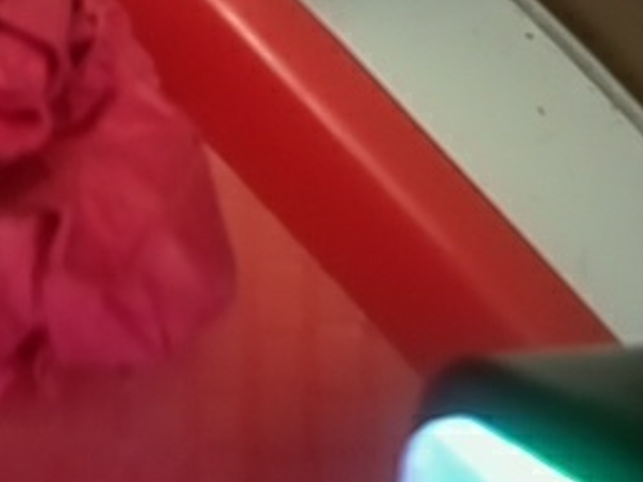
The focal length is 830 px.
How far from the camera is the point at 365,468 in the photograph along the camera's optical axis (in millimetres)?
116

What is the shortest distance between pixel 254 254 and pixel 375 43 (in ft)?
0.131

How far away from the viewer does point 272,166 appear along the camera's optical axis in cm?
11.3

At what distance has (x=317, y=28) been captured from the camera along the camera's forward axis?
0.104 metres

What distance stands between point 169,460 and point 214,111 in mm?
46

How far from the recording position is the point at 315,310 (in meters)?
0.118

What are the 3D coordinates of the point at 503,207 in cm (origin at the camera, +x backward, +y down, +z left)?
(-13.5, -0.5, -2.8)

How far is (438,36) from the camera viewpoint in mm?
136

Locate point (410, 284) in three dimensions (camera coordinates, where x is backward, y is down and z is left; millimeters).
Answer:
(-113, 6, -12)

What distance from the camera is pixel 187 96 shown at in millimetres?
112

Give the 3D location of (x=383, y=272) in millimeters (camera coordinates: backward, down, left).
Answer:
(-115, 4, -8)

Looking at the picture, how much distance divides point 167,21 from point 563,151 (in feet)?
0.229

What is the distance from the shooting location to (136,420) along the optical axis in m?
0.105

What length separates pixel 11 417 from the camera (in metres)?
0.099

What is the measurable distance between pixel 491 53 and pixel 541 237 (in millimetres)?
30

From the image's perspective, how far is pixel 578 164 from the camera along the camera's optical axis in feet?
0.467

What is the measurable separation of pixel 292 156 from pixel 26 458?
51 mm

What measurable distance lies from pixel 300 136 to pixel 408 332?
0.031m
